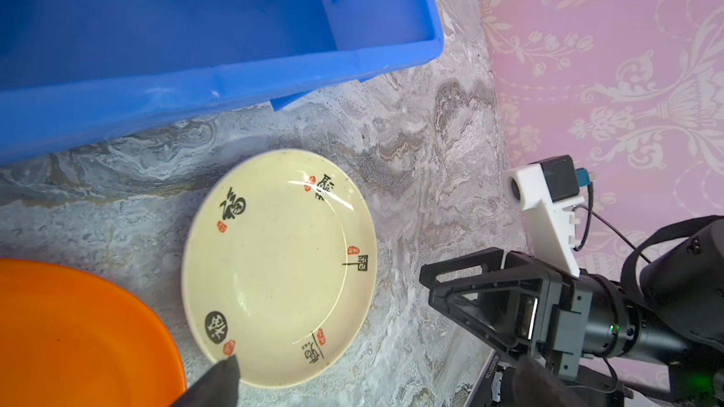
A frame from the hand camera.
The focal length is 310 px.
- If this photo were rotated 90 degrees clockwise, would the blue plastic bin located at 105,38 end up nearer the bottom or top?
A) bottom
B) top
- B)
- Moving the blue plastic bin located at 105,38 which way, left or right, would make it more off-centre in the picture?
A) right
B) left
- B)
